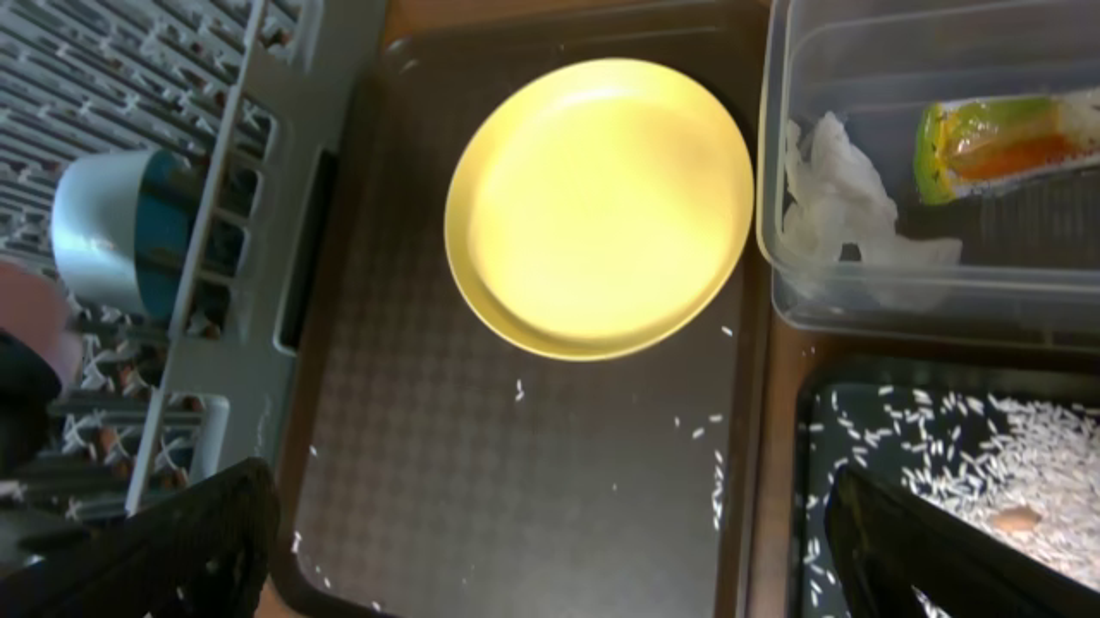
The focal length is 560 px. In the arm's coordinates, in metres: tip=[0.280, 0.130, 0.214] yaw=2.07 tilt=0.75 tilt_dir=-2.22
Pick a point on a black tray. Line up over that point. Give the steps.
Black tray: at (858, 430)
Going straight down, the gripper lands at: (695, 465)
Gap right in the image: about 0.079 m
Gap up in the image: about 0.017 m
Image right, in the arm's axes = (cos(yaw), sin(yaw)) = (cos(2.07), sin(2.07)) = (-0.479, 0.878)
Image up, in the arm's axes = (-sin(yaw), cos(yaw)) = (-0.878, -0.479)
Move = gap right * image right + gap up * image up = 0.079 * (-0.479, 0.878) + 0.017 * (-0.878, -0.479) = (-0.053, 0.061) m
New position = tip + move = (0.280, 0.130) + (-0.053, 0.061) = (0.227, 0.191) m
Distance to move = sqrt((-0.053)^2 + 0.061^2) = 0.081 m
Already lined up (within 0.02 m)? 0.081 >= 0.02, so no
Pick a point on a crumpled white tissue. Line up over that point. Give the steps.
Crumpled white tissue: at (836, 191)
Going straight down, the gripper lands at: (695, 465)
Gap right in the image: about 0.079 m
Gap up in the image: about 0.134 m
Image right, in the arm's axes = (cos(yaw), sin(yaw)) = (cos(2.07), sin(2.07)) = (-0.479, 0.878)
Image up, in the arm's axes = (-sin(yaw), cos(yaw)) = (-0.878, -0.479)
Move = gap right * image right + gap up * image up = 0.079 * (-0.479, 0.878) + 0.134 * (-0.878, -0.479) = (-0.155, 0.005) m
New position = tip + move = (0.280, 0.130) + (-0.155, 0.005) = (0.125, 0.135) m
Distance to move = sqrt((-0.155)^2 + 0.005^2) = 0.155 m
Already lined up (within 0.02 m)? 0.155 >= 0.02, so no
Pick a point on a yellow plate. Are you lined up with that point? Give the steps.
Yellow plate: at (598, 206)
Going straight down, the gripper lands at: (695, 465)
Gap right in the image: about -0.049 m
Gap up in the image: about 0.152 m
Image right, in the arm's axes = (cos(yaw), sin(yaw)) = (cos(2.07), sin(2.07)) = (-0.479, 0.878)
Image up, in the arm's axes = (-sin(yaw), cos(yaw)) = (-0.878, -0.479)
Move = gap right * image right + gap up * image up = -0.049 * (-0.479, 0.878) + 0.152 * (-0.878, -0.479) = (-0.110, -0.116) m
New position = tip + move = (0.280, 0.130) + (-0.110, -0.116) = (0.170, 0.014) m
Distance to move = sqrt((-0.110)^2 + (-0.116)^2) = 0.160 m
Lined up (within 0.02 m)? 0.160 >= 0.02, so no
